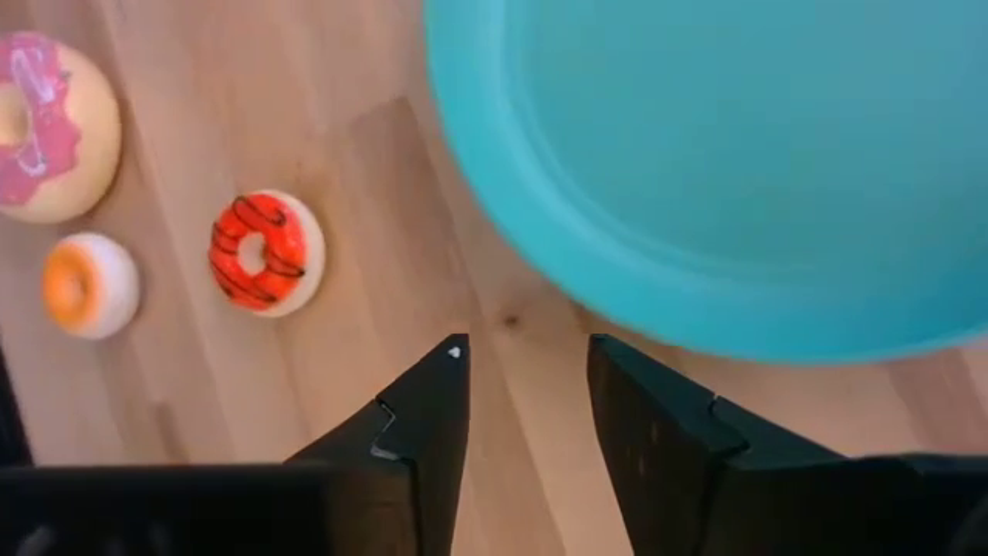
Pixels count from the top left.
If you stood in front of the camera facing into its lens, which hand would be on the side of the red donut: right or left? right
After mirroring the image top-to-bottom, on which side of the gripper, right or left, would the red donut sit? left
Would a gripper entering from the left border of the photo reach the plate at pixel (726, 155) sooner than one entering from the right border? no
